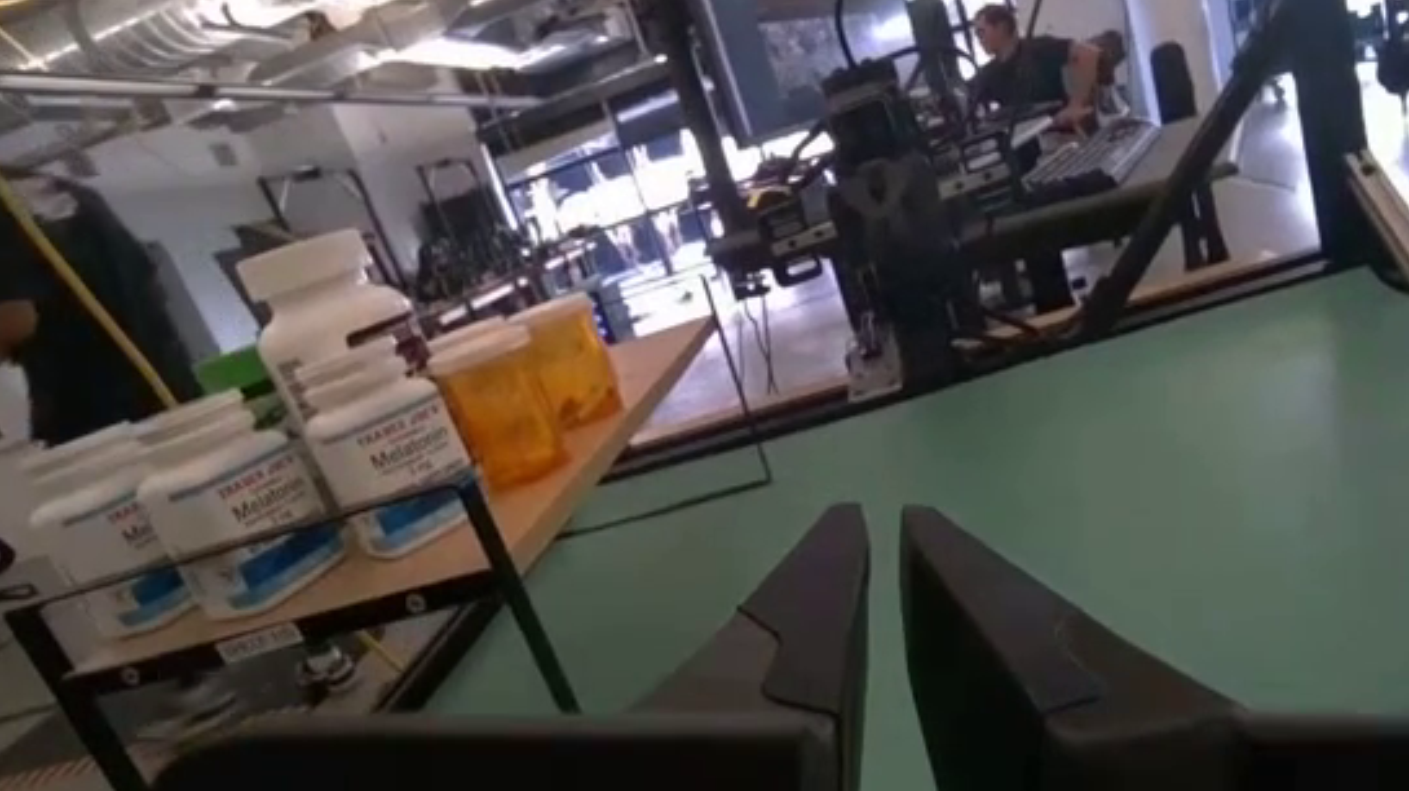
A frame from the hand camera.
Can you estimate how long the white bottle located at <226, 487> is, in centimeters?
I'd say 7.7 cm.
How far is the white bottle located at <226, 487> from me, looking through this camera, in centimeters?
It's about 31.7 cm away.
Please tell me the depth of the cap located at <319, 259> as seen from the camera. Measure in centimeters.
35.9 cm.
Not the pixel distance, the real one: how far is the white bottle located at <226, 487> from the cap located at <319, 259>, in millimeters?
Best guess: 104 mm.
